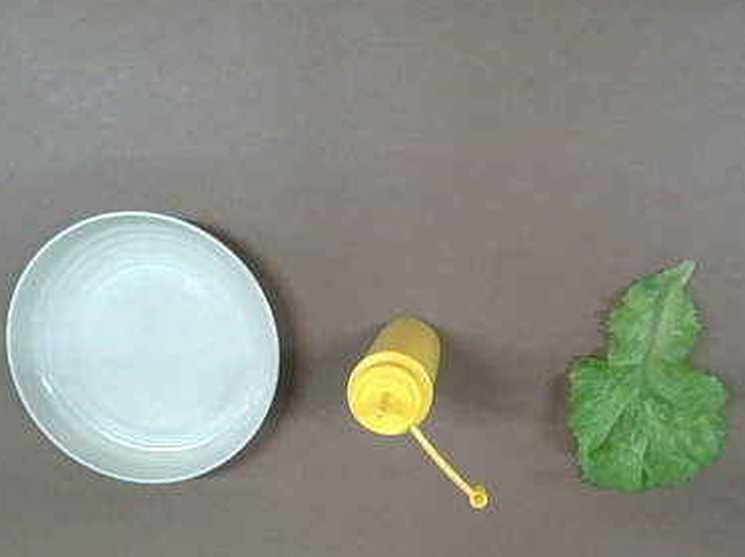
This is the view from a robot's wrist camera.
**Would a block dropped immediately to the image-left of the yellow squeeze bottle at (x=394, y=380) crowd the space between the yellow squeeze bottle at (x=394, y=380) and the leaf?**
no

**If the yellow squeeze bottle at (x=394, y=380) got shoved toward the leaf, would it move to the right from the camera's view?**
yes

